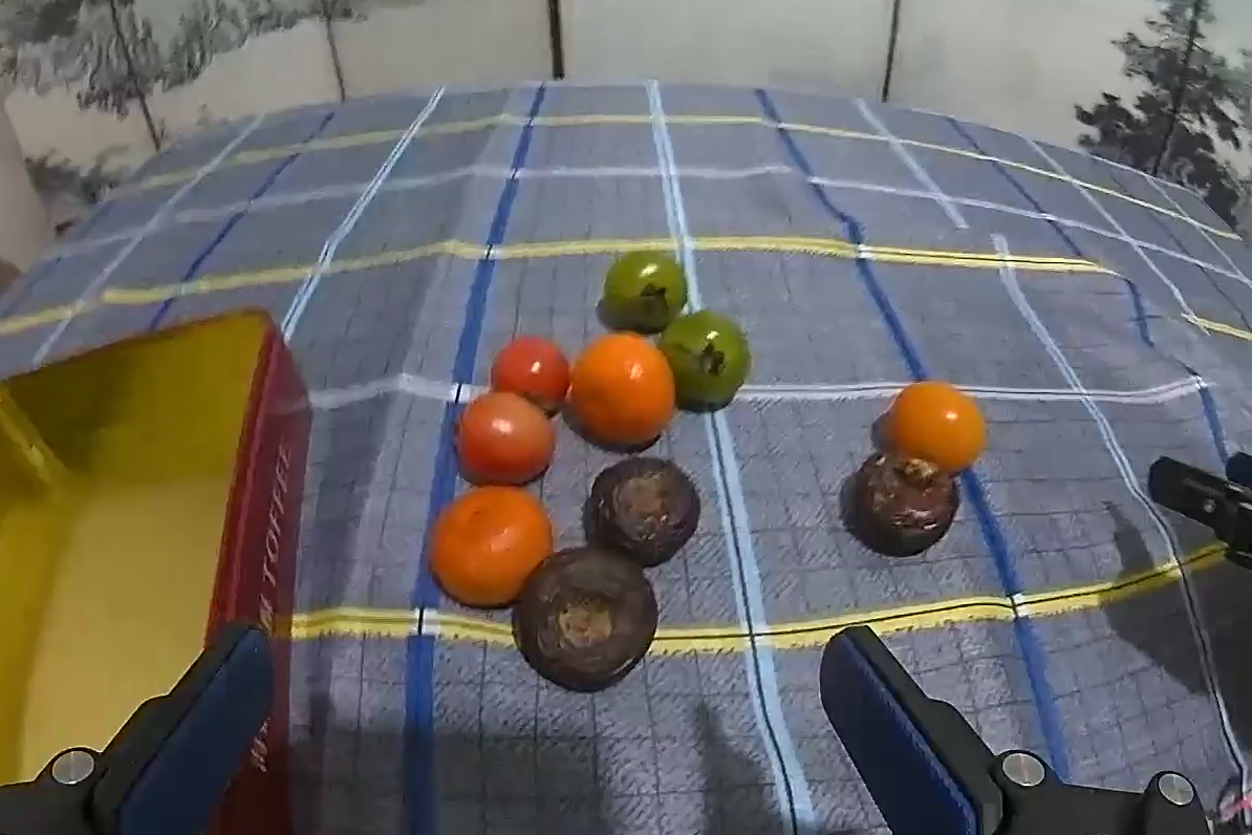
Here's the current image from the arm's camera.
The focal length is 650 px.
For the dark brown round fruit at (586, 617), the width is 4 centimetres.
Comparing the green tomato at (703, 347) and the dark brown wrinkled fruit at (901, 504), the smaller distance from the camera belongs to the dark brown wrinkled fruit.
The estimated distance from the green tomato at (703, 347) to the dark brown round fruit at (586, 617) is 12 centimetres.
